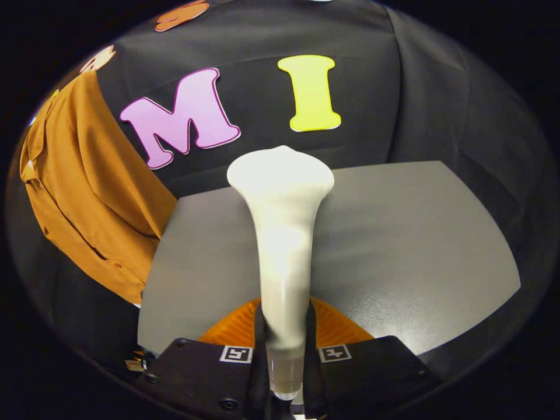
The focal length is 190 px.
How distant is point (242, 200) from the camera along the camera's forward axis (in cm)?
28.5

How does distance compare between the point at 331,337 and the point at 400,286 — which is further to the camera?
the point at 400,286

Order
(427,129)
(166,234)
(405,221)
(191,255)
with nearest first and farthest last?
(405,221) → (191,255) → (166,234) → (427,129)

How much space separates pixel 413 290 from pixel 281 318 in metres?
0.141

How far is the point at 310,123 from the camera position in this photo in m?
0.551

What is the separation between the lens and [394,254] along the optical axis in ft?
0.583

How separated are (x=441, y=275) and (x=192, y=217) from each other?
0.356 meters

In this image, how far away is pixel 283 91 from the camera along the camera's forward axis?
45.7 centimetres

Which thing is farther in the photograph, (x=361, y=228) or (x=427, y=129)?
(x=427, y=129)

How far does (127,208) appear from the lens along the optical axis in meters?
0.206

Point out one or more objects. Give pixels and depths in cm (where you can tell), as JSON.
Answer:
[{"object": "grey table", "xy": [405, 251], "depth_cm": 17.6}, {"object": "orange-brown shirt", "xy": [91, 192]}, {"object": "white garment steamer", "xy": [283, 233], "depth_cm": 14.1}]

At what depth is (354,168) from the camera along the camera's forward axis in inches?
11.30

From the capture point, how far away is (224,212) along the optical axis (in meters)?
0.275

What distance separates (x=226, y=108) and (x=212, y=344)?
604mm

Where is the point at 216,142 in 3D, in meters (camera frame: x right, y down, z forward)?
(-0.207, -0.255, 0.564)

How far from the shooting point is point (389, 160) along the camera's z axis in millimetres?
694

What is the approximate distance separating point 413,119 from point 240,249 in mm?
726

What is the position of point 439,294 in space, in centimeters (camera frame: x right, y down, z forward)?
(16.8, 10.0, 12.7)
